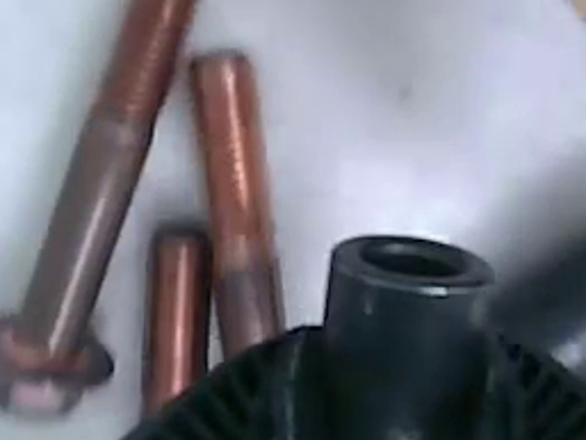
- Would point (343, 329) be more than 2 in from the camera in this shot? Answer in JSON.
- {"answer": true}
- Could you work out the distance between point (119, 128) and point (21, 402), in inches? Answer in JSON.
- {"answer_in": 1.7}
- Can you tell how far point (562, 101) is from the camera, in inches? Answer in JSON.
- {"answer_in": 5.4}
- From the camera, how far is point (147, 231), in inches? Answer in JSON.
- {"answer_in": 6.1}
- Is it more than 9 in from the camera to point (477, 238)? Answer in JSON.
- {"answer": false}
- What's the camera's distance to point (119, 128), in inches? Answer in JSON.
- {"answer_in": 5.6}
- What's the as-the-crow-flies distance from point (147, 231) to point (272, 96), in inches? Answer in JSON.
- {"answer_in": 1.1}
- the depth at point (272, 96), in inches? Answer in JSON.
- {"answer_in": 5.7}
